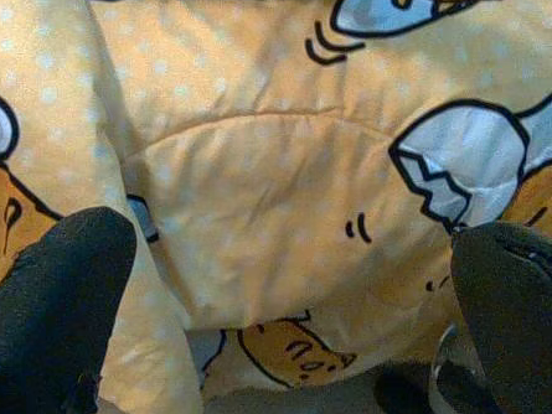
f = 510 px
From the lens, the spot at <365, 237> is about 41 cm away.
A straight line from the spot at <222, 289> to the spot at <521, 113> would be 27 cm long.
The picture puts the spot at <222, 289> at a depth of 42 cm.
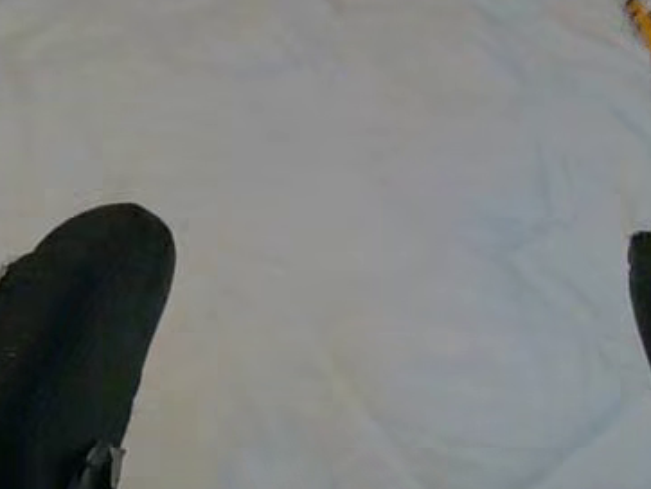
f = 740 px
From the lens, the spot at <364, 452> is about 31 cm away.
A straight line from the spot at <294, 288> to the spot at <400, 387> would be 7 cm long.
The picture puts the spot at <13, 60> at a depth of 52 cm.
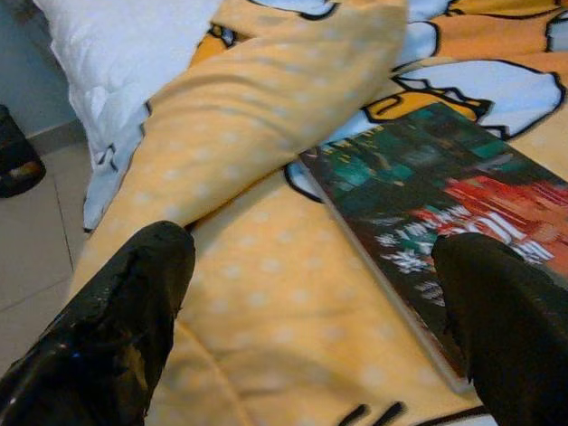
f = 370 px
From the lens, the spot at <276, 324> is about 22 cm away.
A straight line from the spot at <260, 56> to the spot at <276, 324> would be 24 cm long.
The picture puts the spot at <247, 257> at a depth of 25 cm.
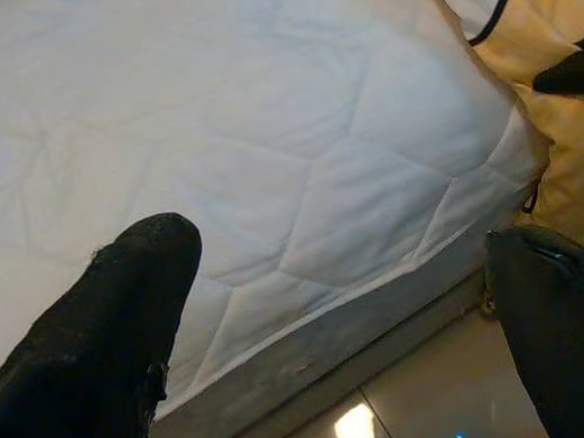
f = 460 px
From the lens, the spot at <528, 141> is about 38 cm away.
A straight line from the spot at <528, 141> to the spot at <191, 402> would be 36 cm long.
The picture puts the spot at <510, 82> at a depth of 35 cm.
